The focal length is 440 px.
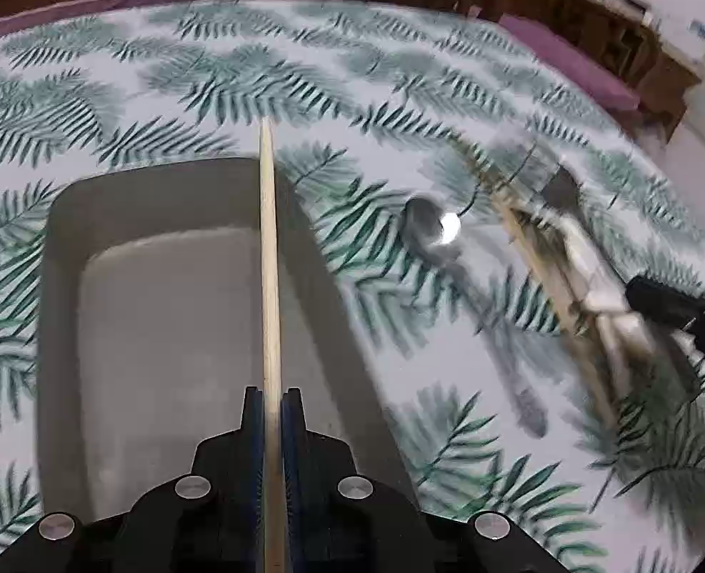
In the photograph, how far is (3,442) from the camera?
14.8 centimetres

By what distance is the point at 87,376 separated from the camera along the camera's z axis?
178 millimetres

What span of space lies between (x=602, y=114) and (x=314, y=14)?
17.79 inches

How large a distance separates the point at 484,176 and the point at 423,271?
0.449 ft

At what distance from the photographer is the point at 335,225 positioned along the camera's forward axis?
27.8cm

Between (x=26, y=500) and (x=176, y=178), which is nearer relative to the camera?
(x=26, y=500)

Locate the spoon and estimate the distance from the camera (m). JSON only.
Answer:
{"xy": [432, 228], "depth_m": 0.269}

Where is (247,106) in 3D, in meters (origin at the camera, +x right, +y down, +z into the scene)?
(-0.086, -0.156, 0.349)

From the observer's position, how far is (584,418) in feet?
0.754

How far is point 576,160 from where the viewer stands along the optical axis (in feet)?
1.392

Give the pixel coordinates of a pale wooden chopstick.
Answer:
(269, 250)

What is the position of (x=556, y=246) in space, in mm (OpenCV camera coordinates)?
(162, -31, 319)

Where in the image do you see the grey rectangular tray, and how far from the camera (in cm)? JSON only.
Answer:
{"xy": [61, 236], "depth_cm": 17.9}

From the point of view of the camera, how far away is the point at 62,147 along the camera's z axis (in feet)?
0.911

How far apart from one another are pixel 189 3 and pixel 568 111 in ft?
1.831

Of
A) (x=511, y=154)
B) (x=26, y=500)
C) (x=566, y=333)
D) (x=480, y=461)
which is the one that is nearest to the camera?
(x=26, y=500)

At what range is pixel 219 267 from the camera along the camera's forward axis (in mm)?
234

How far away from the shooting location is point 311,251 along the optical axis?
0.666ft

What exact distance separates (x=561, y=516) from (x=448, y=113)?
14.33 inches

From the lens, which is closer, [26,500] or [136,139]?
[26,500]
